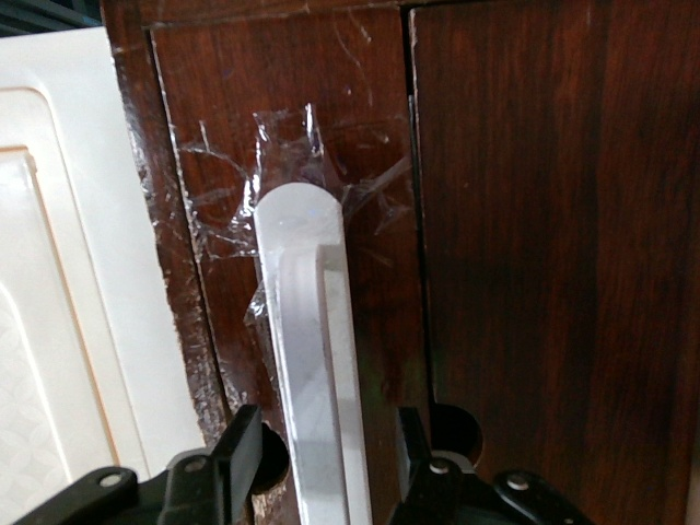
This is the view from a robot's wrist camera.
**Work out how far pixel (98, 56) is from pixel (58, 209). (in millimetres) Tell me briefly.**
The distance separating pixel (98, 56) and pixel (58, 209) is roughly 56 millimetres.

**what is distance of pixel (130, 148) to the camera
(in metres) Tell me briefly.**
Pixel (130, 148) lies at roughly 0.150 metres from the camera.

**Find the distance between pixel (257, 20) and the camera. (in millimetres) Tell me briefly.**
Pixel (257, 20) appears at a camera distance of 132 millimetres.

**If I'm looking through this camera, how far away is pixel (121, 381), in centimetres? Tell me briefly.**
Pixel (121, 381) has a depth from the camera of 17.4 centimetres.

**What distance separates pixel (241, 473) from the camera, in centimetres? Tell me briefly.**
In this image, the depth of pixel (241, 473) is roughly 13.0 centimetres.

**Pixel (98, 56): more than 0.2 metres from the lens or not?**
No.

